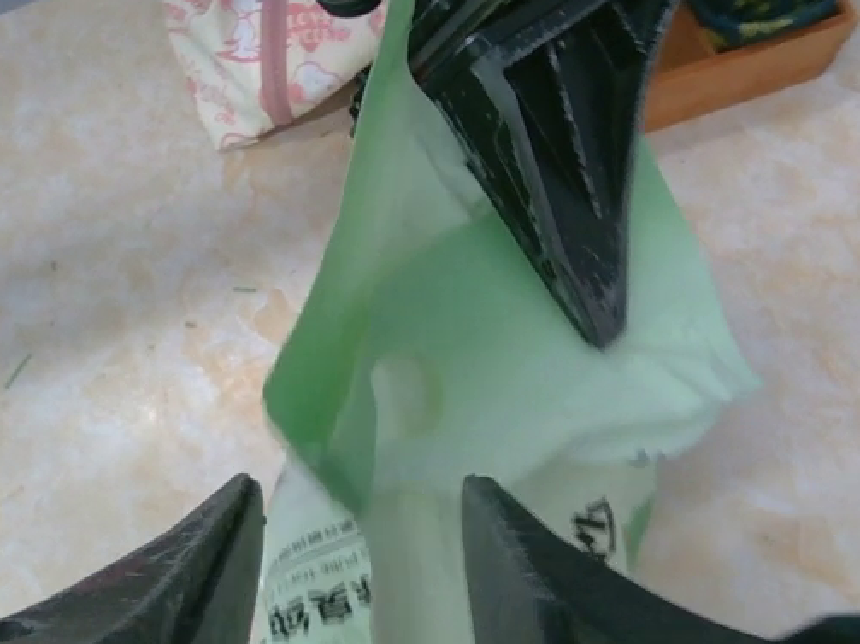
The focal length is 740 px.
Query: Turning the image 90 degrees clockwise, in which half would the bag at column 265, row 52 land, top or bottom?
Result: Top.
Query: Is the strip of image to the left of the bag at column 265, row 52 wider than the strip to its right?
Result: No.
